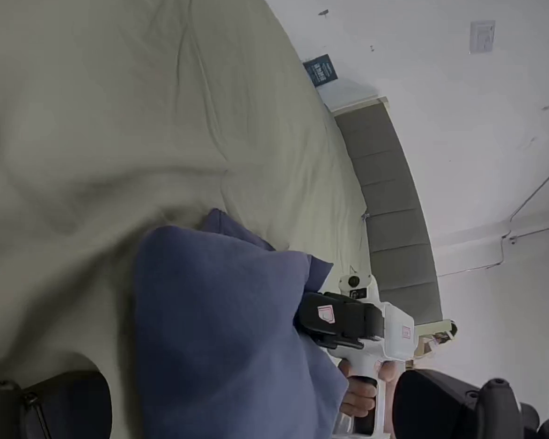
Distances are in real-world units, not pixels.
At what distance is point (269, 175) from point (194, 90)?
13.9 centimetres

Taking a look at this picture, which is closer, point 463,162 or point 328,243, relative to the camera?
point 328,243

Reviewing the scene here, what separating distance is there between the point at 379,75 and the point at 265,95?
1.172 meters

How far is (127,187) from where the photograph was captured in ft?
0.405

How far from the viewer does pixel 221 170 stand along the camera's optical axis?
0.213 metres

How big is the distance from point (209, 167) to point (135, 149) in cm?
7.1

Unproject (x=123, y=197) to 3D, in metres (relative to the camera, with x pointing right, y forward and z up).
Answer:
(-0.076, 0.120, 0.012)

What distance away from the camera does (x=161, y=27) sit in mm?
167

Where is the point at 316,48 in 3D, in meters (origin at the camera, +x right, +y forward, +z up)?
(0.203, 1.069, 0.791)

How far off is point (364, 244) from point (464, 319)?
4013 mm

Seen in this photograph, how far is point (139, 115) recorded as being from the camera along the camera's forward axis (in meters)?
0.136

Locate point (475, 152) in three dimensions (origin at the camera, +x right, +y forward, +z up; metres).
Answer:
(1.638, 1.755, 0.579)

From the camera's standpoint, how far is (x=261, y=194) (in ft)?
0.912

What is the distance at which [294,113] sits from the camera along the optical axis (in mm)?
523

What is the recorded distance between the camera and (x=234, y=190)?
0.226 metres

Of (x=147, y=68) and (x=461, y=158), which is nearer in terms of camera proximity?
(x=147, y=68)

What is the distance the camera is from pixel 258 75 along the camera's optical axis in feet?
1.190

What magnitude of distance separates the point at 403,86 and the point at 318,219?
1244 millimetres

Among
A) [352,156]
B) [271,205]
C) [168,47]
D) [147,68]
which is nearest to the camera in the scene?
[147,68]

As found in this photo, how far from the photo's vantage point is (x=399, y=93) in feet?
4.347

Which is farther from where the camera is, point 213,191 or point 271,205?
point 271,205

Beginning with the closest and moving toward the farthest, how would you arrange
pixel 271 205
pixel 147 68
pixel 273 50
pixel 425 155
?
pixel 147 68 < pixel 271 205 < pixel 273 50 < pixel 425 155

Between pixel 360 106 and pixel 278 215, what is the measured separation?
1.307 meters
